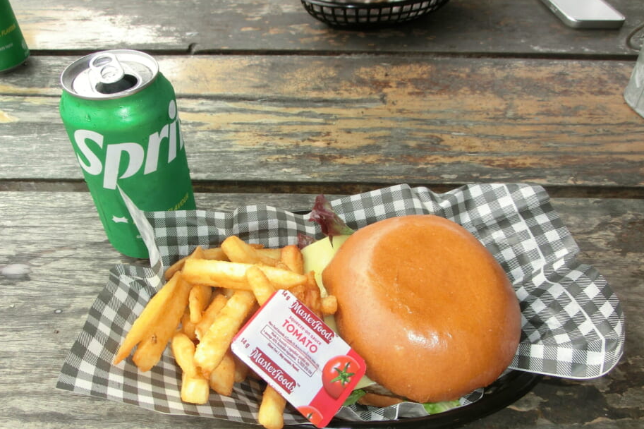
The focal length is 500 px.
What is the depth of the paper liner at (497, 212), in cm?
28.1
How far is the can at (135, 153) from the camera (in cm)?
32.7
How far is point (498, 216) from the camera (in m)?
0.238
